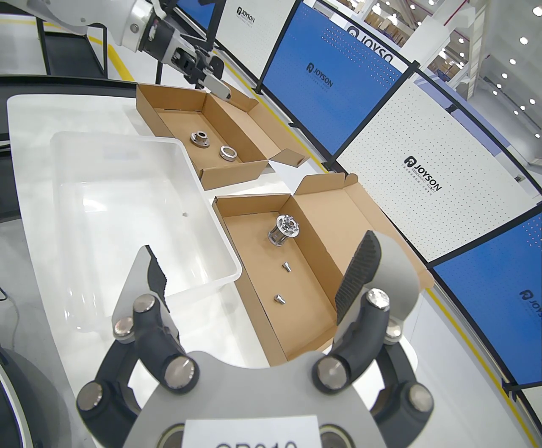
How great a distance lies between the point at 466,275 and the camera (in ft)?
5.286

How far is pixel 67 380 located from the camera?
21.0cm

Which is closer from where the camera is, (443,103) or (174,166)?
(174,166)

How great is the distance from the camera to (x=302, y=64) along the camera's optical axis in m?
2.174

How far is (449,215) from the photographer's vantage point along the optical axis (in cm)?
160.5

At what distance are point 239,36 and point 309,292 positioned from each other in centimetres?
354.8

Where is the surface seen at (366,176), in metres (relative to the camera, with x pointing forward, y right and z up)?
(1.998, 1.021, 0.433)

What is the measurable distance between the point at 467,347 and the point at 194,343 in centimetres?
242.3

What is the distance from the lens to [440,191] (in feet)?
5.276

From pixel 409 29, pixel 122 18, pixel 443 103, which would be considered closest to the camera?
pixel 122 18

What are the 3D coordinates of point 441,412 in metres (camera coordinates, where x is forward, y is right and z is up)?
(1.110, 1.095, -1.176)

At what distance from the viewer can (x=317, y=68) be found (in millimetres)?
2065

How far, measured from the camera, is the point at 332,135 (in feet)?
7.025

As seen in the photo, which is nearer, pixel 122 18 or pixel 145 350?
pixel 145 350

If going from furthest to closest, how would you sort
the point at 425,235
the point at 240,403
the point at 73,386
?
the point at 425,235 → the point at 73,386 → the point at 240,403

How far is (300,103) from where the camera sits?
2.304 m

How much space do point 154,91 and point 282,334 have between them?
671 mm

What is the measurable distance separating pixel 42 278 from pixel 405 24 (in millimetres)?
4103

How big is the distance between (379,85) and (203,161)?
200.5 centimetres

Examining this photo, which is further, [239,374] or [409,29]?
[409,29]

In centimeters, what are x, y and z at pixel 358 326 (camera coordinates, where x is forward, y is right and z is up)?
(6.7, 3.2, -3.6)

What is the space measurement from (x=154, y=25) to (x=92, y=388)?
0.418 metres

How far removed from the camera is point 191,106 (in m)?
0.642
